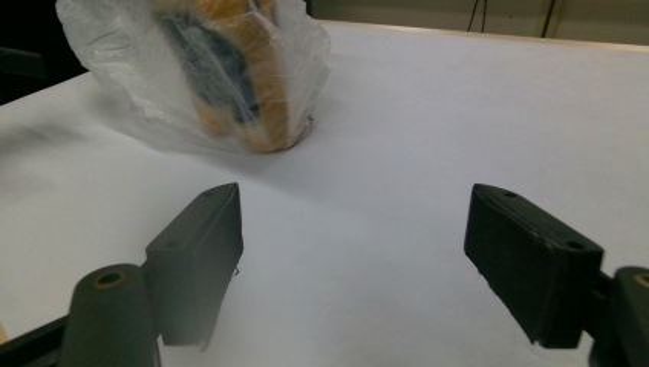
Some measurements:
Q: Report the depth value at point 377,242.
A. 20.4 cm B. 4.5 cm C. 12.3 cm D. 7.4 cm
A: A.
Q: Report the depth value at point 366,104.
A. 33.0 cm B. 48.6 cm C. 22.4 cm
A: A.
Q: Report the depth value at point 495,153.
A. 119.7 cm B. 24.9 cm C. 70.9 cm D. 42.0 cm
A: B.
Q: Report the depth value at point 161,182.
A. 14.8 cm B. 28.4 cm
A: B.
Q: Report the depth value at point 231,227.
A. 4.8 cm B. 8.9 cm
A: B.
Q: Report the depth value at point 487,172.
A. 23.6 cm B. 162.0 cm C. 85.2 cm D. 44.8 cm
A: A.
